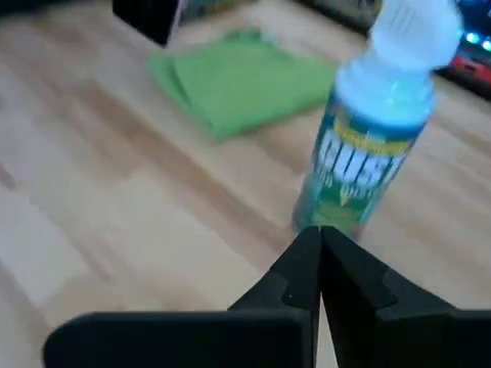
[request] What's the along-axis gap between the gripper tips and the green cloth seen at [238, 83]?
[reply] 0.338 m
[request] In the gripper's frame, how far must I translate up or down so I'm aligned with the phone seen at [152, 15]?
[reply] 0.102 m up
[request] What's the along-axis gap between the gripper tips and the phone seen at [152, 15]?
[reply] 0.304 m
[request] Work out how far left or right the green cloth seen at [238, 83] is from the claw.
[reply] 0.076 m to the left
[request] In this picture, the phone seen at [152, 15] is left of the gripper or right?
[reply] left
